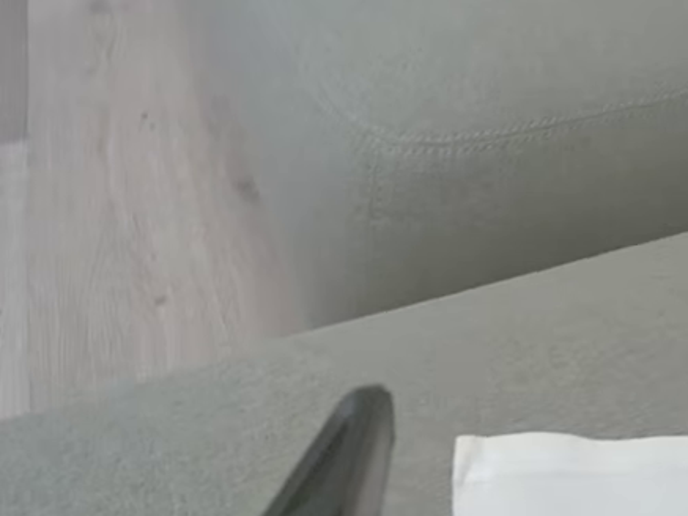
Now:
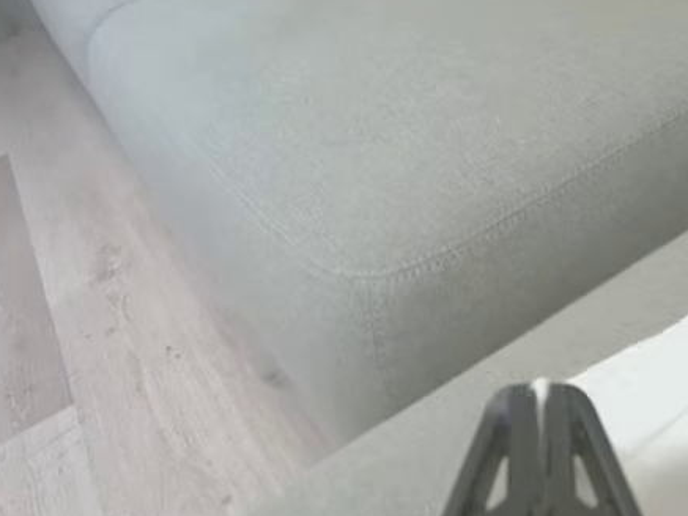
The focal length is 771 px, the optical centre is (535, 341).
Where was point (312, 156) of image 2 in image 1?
out of view
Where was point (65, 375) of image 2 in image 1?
[25, 103]
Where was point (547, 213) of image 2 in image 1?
[601, 132]
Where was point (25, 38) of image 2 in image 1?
out of view
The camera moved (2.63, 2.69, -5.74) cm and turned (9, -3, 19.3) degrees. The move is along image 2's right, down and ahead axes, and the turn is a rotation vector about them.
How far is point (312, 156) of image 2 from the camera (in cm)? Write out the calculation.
Same point in image 1: out of view, so can't triangulate
Depth by eye ≈ 65.0 cm
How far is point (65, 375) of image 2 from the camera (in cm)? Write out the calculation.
Same point in image 1: (25, 103)
Lens distortion: too large to triangulate
Depth by eye ≈ 113.3 cm
